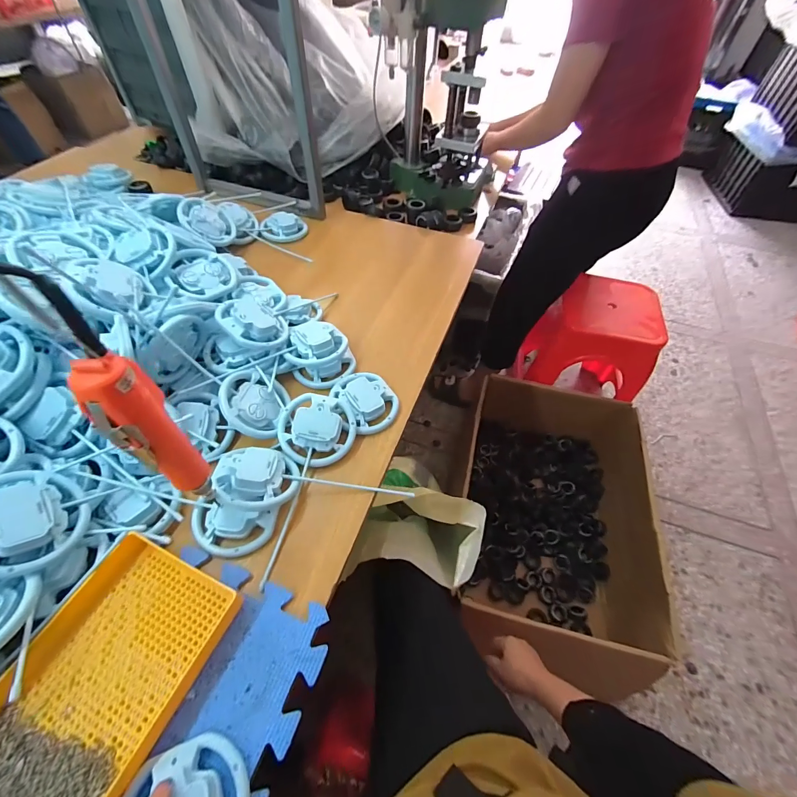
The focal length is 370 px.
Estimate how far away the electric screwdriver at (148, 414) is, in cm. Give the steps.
Opposite edges: (72, 361), (209, 480)
Actual size across the line of sight ≈ 15.4 cm
Apparent size = √((209 - 72)² + (480 - 361)²) = 181 px
Depth = focal length × actual size / apparent size = 370 × 15.4 / 181 = 31.5 cm
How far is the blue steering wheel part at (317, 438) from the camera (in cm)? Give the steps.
Opposite edges: (286, 406), (264, 589)
Actual size across the line of sight ≈ 24.0 cm
Apparent size = √((286 - 264)² + (589 - 406)²) = 184 px
Depth = focal length × actual size / apparent size = 370 × 24.0 / 184 = 48.3 cm
